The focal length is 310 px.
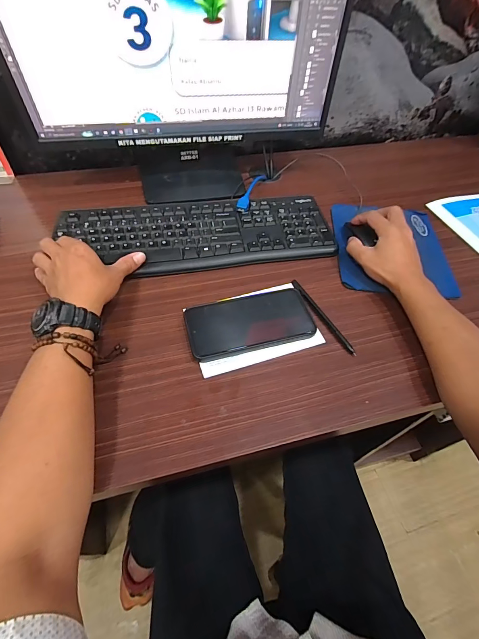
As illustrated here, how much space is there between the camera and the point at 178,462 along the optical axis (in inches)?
12.53

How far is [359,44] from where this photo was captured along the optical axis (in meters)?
0.605

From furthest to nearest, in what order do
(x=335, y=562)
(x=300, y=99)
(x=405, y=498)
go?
(x=405, y=498), (x=300, y=99), (x=335, y=562)

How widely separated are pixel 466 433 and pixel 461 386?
5.0 cm

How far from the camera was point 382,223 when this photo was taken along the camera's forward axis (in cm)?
45.0

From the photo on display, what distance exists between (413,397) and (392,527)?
846mm

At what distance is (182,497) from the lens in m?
0.525

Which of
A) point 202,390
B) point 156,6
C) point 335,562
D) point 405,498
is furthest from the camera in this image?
point 405,498

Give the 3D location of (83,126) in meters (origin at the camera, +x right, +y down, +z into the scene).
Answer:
(-0.253, -0.312, 0.506)

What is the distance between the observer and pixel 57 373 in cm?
29.1

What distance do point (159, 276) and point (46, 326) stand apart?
18.0 centimetres

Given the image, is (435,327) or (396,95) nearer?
(435,327)

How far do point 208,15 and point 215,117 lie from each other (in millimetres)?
128

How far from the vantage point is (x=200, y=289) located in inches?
17.69

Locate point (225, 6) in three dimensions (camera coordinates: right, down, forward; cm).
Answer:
(-2.0, -42.9, 42.9)

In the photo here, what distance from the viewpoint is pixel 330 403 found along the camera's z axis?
0.358 m

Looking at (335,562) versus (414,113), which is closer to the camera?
(335,562)

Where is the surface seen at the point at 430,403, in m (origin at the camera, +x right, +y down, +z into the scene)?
(0.223, 0.098, 0.366)

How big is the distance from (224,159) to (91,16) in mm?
297

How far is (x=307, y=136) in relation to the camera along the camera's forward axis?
0.719 metres

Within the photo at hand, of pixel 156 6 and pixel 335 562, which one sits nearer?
pixel 156 6

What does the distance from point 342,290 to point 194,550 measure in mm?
452

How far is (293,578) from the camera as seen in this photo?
1.693ft
